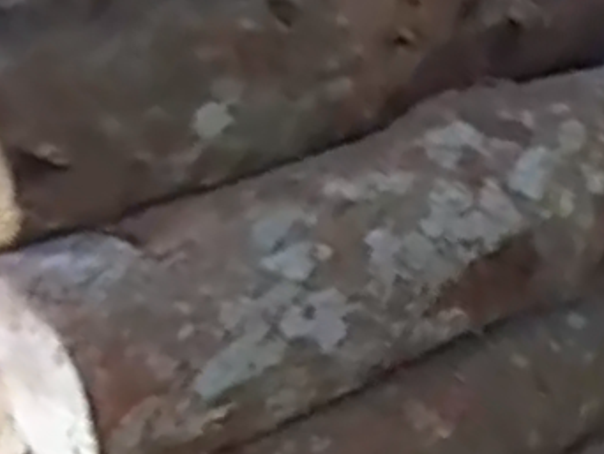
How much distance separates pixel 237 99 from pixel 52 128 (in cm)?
15.7

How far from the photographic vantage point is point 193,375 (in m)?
0.821

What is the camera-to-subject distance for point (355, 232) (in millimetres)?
917

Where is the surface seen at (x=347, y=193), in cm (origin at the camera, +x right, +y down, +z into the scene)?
(3.9, -2.8, 95.4)

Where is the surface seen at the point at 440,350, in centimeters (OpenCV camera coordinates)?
(12.5, 11.2, 100.0)

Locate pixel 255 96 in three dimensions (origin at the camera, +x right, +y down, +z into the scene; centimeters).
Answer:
(-3.6, -10.4, 92.1)

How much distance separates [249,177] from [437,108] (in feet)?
0.705

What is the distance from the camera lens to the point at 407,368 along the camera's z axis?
38.50 inches

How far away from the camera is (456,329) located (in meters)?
0.991

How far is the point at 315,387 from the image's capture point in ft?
2.953

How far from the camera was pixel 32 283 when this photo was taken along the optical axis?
82.9 centimetres

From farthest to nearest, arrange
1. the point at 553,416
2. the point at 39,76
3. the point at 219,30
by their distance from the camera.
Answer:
the point at 553,416 → the point at 219,30 → the point at 39,76

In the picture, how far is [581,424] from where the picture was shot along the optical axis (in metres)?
1.084

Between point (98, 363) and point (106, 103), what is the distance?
209mm

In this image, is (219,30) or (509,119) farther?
(509,119)

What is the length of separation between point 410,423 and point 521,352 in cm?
18.0

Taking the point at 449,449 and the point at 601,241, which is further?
the point at 601,241

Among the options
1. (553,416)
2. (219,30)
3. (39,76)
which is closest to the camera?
(39,76)

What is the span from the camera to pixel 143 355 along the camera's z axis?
2.620 ft

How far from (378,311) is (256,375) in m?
0.122

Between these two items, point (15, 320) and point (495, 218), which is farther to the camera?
point (495, 218)

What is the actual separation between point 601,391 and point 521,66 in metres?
0.352

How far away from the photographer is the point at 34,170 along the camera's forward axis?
827mm
